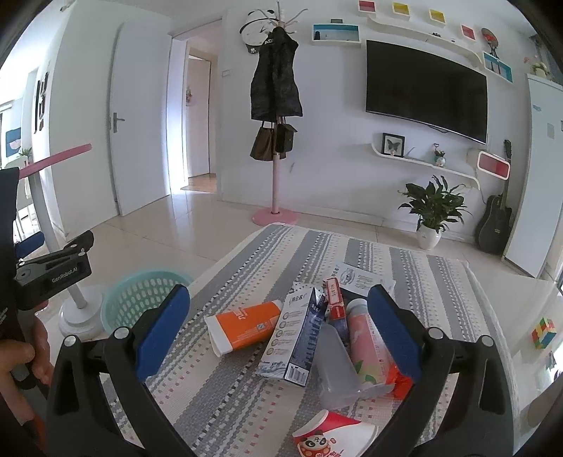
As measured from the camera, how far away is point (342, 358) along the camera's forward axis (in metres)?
0.219

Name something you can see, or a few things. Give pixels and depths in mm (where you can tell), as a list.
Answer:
- pink bottle [365, 345]: 243 mm
- striped tablecloth [247, 405]: 200 mm
- guitar [493, 224]
- orange tube [242, 327]: 264 mm
- clear cup [335, 365]
- potted plant [433, 211]: 1196 mm

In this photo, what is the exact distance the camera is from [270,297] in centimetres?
39.7

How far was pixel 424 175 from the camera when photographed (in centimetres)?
141.5

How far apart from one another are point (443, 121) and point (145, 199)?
112.06 inches

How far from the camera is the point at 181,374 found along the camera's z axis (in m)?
0.226

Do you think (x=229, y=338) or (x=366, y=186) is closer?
(x=229, y=338)

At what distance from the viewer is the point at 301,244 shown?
58.1 cm

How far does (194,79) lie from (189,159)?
131.0 cm

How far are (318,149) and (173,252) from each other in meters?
1.322

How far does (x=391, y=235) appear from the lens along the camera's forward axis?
155.2 centimetres

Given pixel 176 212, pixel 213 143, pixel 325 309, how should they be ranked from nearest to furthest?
pixel 325 309, pixel 176 212, pixel 213 143

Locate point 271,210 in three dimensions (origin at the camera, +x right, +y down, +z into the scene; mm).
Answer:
(-82, -151, 1829)

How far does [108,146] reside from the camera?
1437mm

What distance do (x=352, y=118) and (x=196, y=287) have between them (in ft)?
5.253

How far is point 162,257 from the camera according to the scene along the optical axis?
1.175 metres

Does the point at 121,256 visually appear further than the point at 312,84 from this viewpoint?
No

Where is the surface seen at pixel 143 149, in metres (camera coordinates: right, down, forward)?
(-1.433, -0.814, 1.803)
